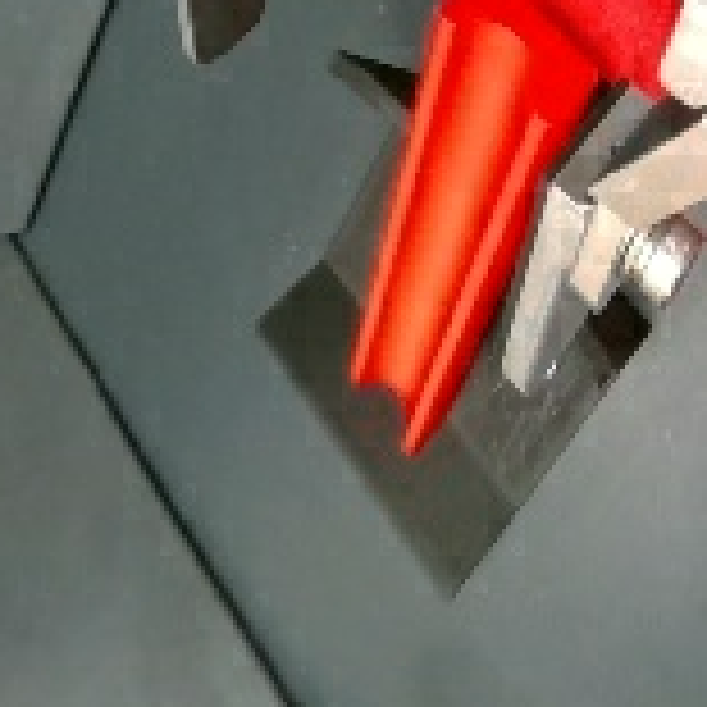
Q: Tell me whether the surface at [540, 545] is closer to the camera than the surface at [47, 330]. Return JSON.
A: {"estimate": true}
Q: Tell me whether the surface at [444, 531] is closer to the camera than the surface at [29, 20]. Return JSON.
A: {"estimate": true}
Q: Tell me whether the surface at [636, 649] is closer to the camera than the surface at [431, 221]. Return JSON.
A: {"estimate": false}
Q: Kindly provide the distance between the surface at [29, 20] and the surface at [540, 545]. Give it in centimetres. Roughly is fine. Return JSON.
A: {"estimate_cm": 33}
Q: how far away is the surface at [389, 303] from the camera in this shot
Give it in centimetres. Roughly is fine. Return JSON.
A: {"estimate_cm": 27}
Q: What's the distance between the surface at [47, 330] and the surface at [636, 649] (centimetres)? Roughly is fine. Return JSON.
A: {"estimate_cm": 34}
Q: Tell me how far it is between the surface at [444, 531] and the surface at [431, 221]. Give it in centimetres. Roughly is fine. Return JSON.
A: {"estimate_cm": 10}
